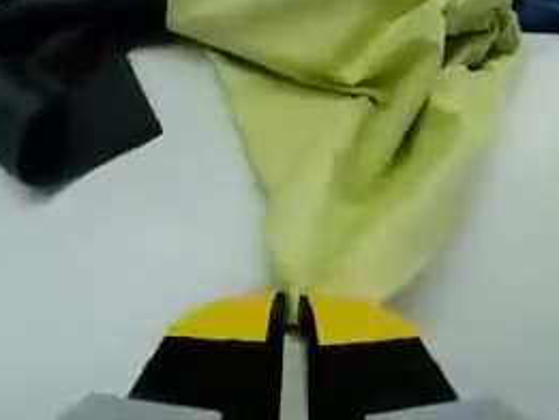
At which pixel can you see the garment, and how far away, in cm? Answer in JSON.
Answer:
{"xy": [328, 61], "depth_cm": 24.2}

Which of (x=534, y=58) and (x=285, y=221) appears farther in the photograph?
(x=534, y=58)

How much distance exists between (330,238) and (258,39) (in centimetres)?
12.5

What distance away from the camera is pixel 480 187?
22.7cm

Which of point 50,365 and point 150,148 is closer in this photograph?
point 50,365

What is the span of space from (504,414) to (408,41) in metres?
0.21

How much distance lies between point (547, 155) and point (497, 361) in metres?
0.13

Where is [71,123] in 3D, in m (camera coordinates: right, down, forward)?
(-0.113, -0.043, 0.225)

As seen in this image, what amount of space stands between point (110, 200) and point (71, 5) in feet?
0.42

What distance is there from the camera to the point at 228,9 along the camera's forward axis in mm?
244

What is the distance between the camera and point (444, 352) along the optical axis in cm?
18.4

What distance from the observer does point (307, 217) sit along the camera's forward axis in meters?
0.20

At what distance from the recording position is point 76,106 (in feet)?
0.76

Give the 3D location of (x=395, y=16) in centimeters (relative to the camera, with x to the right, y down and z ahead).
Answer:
(7.1, -11.5, 24.9)

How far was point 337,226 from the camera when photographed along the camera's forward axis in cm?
20.4

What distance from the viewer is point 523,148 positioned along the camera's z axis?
242 mm

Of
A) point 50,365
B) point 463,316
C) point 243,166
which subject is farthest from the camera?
point 243,166

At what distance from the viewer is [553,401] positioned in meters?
0.17
